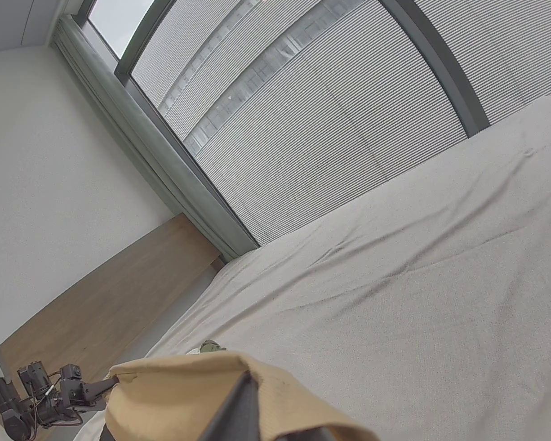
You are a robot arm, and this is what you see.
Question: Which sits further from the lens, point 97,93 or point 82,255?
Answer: point 97,93

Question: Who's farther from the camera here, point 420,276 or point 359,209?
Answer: point 359,209

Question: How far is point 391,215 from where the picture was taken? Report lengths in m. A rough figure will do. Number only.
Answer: 0.66

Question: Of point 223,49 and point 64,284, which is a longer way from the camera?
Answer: point 223,49

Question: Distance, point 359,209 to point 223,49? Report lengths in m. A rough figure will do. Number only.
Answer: 1.14

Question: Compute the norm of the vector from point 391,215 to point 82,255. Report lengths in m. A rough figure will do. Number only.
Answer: 1.39

